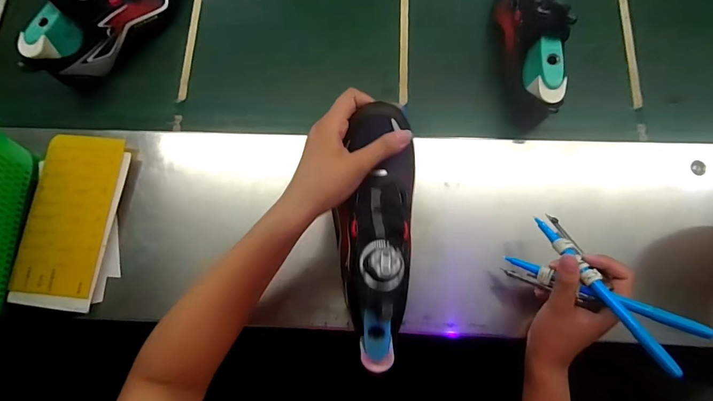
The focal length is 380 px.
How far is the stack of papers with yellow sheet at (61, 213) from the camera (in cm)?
45.9
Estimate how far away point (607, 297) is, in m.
0.336
